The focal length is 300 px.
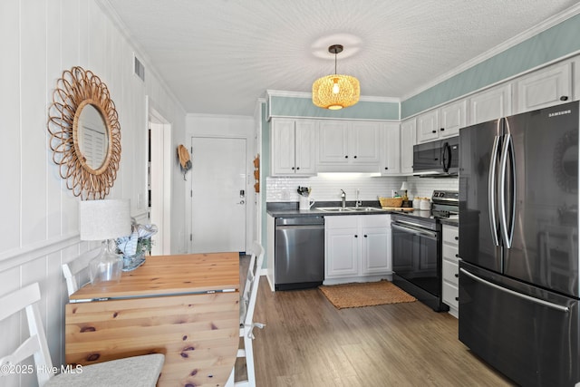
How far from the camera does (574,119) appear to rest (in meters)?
1.55

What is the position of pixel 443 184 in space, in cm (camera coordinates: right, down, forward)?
(191, -11, 370)

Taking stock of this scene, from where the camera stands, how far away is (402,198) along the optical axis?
14.1 ft

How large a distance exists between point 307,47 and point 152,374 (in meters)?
2.57

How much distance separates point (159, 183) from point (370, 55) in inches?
118

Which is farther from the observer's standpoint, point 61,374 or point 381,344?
point 381,344

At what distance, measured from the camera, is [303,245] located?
3566 mm

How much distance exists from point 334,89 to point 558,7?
1.61 meters

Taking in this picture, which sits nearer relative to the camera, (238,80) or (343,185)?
(238,80)

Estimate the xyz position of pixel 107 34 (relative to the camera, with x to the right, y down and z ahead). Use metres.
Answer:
(-1.27, -1.10, 2.06)

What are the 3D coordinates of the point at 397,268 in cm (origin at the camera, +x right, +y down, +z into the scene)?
(134, 94, 369)

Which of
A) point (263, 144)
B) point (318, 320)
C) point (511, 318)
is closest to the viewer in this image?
point (511, 318)

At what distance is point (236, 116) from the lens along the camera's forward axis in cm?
526

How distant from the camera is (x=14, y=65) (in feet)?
3.97

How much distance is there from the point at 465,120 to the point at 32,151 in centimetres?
344

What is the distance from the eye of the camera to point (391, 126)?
421cm

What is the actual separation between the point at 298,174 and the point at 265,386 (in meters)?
2.55

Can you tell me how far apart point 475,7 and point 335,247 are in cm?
264

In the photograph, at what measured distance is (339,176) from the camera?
4.39 metres

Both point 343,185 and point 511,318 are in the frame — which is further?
point 343,185

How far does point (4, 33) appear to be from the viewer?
115 centimetres

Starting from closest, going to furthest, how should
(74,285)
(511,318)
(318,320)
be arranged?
1. (74,285)
2. (511,318)
3. (318,320)

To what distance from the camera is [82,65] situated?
174cm
